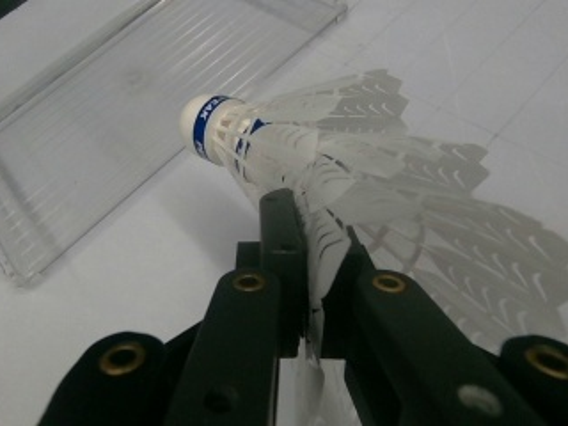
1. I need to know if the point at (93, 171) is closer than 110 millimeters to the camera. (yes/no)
No
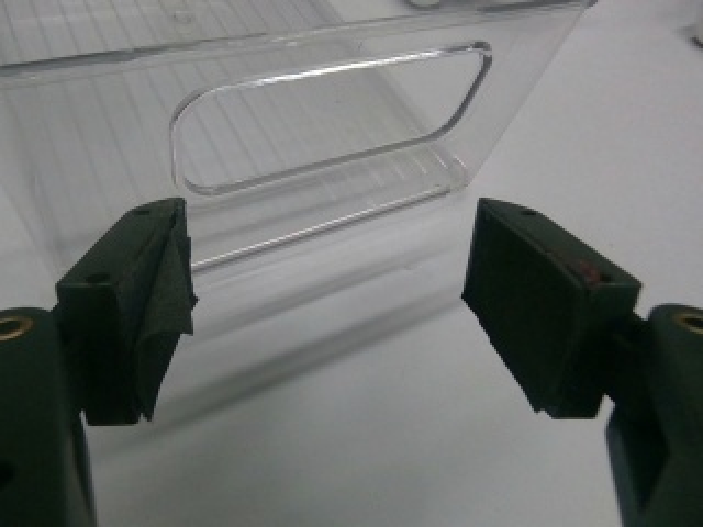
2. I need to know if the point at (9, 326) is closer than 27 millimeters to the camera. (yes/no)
No
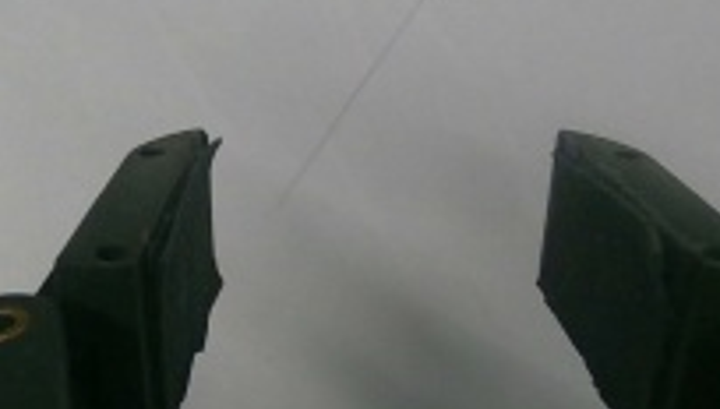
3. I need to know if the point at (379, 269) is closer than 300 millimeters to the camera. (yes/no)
Yes
